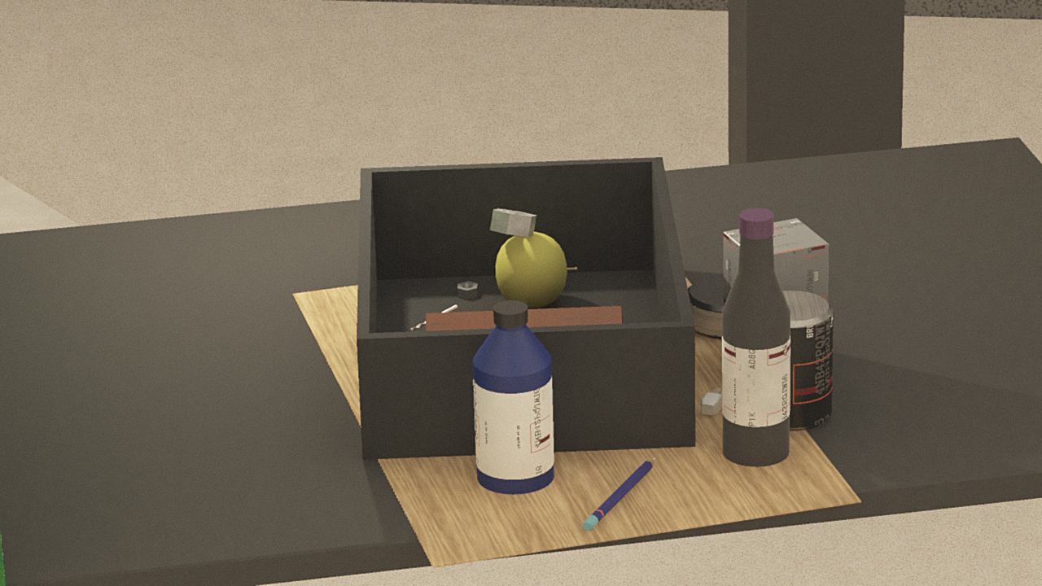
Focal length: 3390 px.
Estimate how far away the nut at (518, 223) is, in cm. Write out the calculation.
Actual size ≈ 4.2 cm
Edges: (491, 219), (534, 226)
Size in the image = √((534 - 491)² + (226 - 219)²) = 44 px
Depth = focal length · actual size / size in the image = 3390 · 4.2 / 44 = 323.6 cm
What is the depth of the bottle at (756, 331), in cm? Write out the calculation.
Actual size ≈ 23.7 cm
Edges: (756, 208), (756, 466)
Size in the image = 466 - 208 = 258 px
Depth = focal length · actual size / size in the image = 3390 · 23.7 / 258 = 311.4 cm
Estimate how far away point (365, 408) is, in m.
3.029
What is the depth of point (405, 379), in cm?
301.9
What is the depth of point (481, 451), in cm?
298.1
